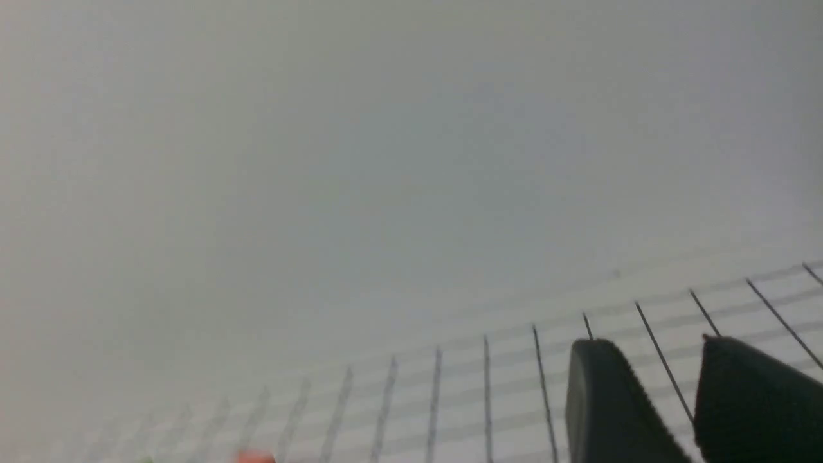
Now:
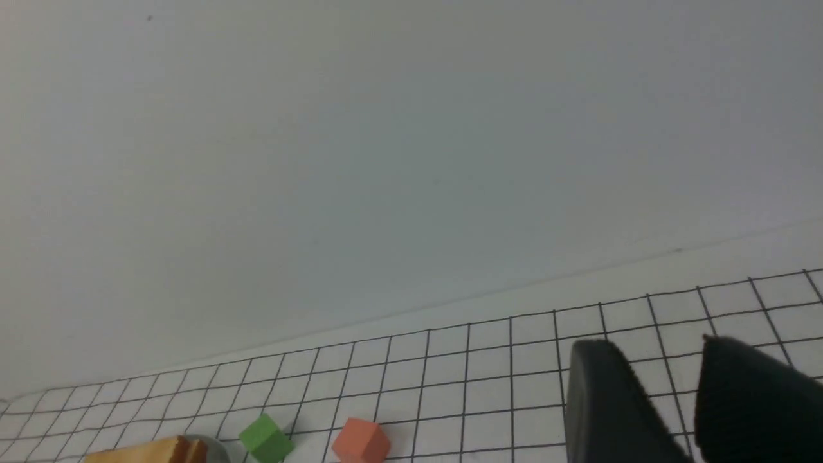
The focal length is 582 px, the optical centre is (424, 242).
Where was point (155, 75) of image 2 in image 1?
[81, 50]
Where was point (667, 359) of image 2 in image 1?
hidden
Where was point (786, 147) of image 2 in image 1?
[713, 152]
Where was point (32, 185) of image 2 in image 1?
out of view
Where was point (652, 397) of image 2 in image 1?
hidden
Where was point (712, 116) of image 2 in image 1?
[635, 114]
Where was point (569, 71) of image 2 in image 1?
[491, 61]
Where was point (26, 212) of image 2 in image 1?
out of view
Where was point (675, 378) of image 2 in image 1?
hidden
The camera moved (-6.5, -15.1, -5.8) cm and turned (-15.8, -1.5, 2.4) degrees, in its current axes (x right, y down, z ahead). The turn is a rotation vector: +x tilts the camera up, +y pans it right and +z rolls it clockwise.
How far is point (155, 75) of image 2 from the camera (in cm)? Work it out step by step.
Same point in image 1: (81, 50)
Lens distortion: small
Without the rotation = (81, 50) rotated by (15.8, 1.5, -2.4) degrees = (43, -129)
Shift in y = -129 − 75 = -204 px
Pixels from centre = -129 − 242 = -371 px
Depth = (focal length × move down − pixels from centre × move ahead) / shift = (582 × (-15.1) − (-371) × (-5.8)) / (-204) = (-8788.2 − 2151.8) / (-204) = -10940 / (-204) = 53.6 cm
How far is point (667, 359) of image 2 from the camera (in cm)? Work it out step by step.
Same point in image 1: hidden, so can't triangulate
Depth by eye ≈ 53.3 cm
